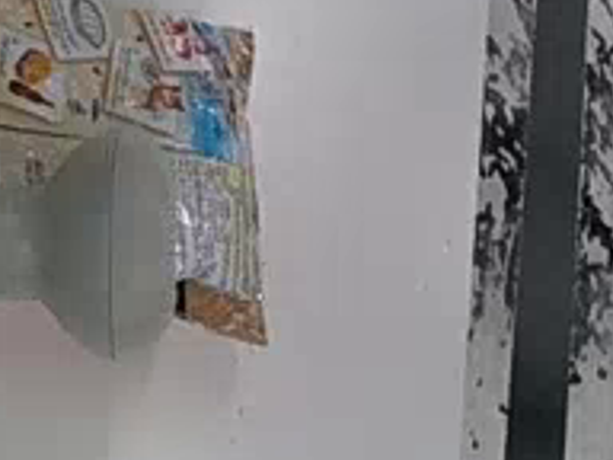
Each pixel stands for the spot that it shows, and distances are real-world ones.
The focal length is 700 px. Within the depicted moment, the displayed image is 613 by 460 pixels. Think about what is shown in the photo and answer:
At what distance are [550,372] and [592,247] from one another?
0.48 m

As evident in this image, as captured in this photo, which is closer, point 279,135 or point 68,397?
point 68,397

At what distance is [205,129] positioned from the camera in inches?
13.03

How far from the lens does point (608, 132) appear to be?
2589mm

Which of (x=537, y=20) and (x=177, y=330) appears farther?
(x=537, y=20)

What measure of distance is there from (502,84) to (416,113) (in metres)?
1.70

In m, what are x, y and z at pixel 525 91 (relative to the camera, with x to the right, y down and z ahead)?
(0.635, -0.415, 2.215)

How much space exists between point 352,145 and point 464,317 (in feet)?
0.55

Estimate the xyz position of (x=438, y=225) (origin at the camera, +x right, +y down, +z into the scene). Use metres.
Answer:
(0.094, -0.004, 0.538)

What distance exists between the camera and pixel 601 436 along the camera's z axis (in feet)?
7.86

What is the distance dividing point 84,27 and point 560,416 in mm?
2188

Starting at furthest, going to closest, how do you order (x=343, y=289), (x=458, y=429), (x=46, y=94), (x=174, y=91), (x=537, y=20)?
(x=537, y=20)
(x=458, y=429)
(x=343, y=289)
(x=174, y=91)
(x=46, y=94)

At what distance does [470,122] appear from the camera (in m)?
0.58

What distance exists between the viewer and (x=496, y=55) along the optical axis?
211.4cm

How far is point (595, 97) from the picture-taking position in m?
2.54

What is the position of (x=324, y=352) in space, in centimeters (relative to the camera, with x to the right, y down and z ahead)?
(0.9, 7.7, 44.4)

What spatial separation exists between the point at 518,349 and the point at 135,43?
1.93m

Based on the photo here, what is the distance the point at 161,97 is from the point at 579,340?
88.30 inches

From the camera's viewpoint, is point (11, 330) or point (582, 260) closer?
point (11, 330)

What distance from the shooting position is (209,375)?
1.241 ft

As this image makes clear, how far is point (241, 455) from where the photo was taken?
1.278ft

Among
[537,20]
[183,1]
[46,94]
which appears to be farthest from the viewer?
[537,20]

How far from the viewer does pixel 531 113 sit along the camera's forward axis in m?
2.23
